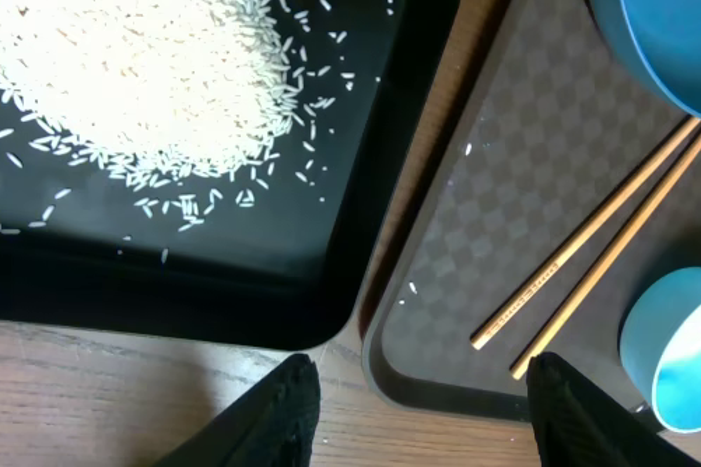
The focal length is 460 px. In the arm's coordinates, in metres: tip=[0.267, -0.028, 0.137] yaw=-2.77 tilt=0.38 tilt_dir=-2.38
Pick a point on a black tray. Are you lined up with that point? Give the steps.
Black tray: pixel (255, 284)
Going straight down, the gripper lands at: (314, 196)
Error right in the image ≈ -0.032 m
Error up in the image ≈ -0.044 m
Image right, in the arm's axes = (cos(yaw), sin(yaw)) = (cos(-2.77), sin(-2.77)) = (-0.932, -0.363)
Image up, in the arm's axes = (-sin(yaw), cos(yaw)) = (0.363, -0.932)
Move = error right × image right + error up × image up = -0.032 × (-0.932, -0.363) + (-0.044) × (0.363, -0.932) = (0.014, 0.053) m
Goal = tip + move = (0.267, -0.028) + (0.014, 0.053) = (0.281, 0.025) m
Distance to move = √(0.014² + 0.053²) = 0.055 m
Lined up (within 0.02 m)? 0.055 ≥ 0.02, so no
